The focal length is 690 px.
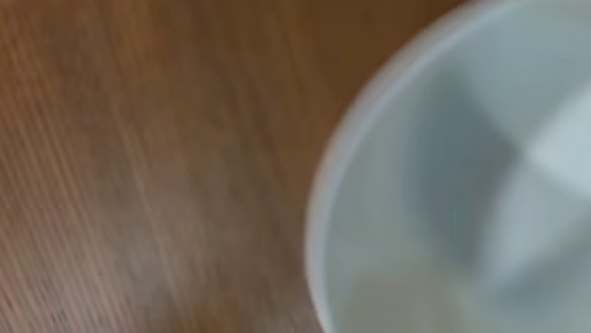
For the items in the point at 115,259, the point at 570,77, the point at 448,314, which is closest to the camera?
the point at 570,77

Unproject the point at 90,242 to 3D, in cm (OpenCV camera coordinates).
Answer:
(-5.5, 2.1, 20.1)

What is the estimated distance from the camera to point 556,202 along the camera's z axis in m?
0.161

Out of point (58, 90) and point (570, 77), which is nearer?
point (570, 77)

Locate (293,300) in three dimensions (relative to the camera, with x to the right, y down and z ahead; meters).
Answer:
(0.000, 0.037, 0.196)

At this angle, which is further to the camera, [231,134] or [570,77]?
[231,134]

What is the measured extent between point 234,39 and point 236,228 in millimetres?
52

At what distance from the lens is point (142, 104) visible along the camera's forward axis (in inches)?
6.92

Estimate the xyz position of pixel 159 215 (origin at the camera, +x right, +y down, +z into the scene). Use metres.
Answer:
(-0.035, 0.013, 0.191)

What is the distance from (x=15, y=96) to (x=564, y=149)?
0.438 ft

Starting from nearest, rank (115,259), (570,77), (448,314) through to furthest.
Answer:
(570,77)
(448,314)
(115,259)

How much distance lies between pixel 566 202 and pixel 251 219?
8.1 cm

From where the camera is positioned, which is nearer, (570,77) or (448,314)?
(570,77)

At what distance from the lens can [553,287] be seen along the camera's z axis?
0.173 meters

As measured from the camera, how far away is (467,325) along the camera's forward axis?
172 millimetres

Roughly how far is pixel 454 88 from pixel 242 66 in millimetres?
49

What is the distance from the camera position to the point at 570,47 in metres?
0.140

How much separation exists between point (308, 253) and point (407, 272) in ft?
0.104

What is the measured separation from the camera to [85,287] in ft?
0.691

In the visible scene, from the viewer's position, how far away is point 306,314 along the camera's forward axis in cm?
19.7

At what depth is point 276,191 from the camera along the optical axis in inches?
7.06

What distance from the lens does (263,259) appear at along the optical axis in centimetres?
19.1

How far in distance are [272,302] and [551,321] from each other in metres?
0.078
